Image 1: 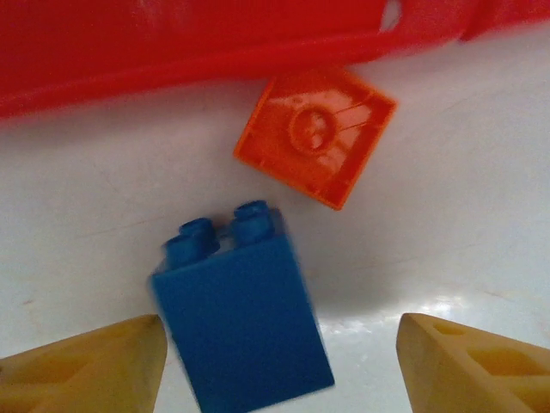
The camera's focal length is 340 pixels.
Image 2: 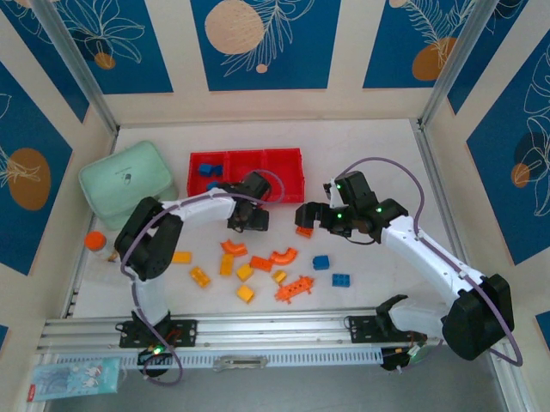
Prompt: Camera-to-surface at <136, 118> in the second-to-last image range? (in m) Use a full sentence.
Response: Relative to the camera, the surface at <136, 118> in the second-to-last image sits at a depth of 0.095 meters.

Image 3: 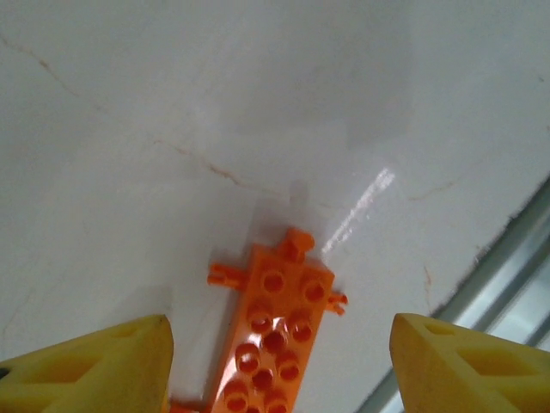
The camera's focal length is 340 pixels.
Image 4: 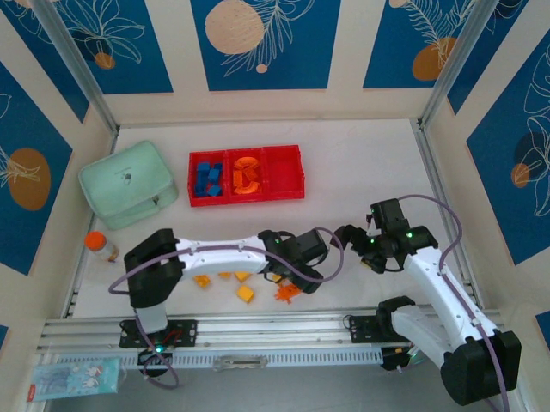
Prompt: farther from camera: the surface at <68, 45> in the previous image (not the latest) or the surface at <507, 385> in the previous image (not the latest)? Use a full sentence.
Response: Of the two, the surface at <68, 45> in the previous image (not the latest) and the surface at <507, 385> in the previous image (not the latest), the farther is the surface at <68, 45> in the previous image (not the latest).

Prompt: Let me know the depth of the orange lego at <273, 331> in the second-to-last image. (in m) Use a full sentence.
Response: The distance between the lens and the orange lego at <273, 331> in the second-to-last image is 0.128 meters.

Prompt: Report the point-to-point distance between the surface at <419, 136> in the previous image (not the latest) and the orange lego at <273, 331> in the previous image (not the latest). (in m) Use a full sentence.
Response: Going straight from the surface at <419, 136> in the previous image (not the latest) to the orange lego at <273, 331> in the previous image (not the latest) covers 0.103 meters.

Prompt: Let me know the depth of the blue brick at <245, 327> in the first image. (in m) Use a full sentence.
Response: The scene depth at the blue brick at <245, 327> in the first image is 0.074 meters.

